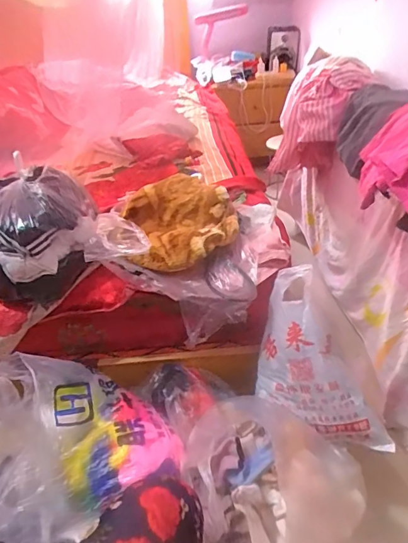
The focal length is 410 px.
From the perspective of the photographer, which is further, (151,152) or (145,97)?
(145,97)

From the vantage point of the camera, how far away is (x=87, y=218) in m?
0.853

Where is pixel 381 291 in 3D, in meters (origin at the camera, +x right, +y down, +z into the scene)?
(0.483, 0.056, 1.130)

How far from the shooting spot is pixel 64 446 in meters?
0.675

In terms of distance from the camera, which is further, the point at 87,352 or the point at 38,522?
the point at 87,352

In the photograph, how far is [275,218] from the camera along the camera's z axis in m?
1.028

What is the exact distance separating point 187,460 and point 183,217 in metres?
0.495

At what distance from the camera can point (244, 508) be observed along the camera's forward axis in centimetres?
68.0

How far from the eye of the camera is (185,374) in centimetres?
86.4

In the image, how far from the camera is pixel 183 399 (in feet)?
2.817

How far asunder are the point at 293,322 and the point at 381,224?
48.4cm

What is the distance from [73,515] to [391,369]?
81.4cm

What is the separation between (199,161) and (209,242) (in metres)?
0.620

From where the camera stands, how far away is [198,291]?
0.824m

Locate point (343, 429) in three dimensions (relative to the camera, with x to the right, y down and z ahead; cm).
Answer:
(26.0, 29.6, 77.4)

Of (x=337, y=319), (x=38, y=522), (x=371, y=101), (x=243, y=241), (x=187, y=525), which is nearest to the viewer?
(x=187, y=525)

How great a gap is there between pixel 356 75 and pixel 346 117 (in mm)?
247

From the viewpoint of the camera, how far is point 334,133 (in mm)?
1322

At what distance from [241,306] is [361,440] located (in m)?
0.340

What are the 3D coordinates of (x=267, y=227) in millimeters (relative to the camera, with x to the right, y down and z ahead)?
(152, -107, 996)

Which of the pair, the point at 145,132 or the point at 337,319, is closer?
the point at 337,319

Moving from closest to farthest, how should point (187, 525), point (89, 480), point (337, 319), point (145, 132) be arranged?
1. point (187, 525)
2. point (89, 480)
3. point (337, 319)
4. point (145, 132)

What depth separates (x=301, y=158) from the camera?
1559mm
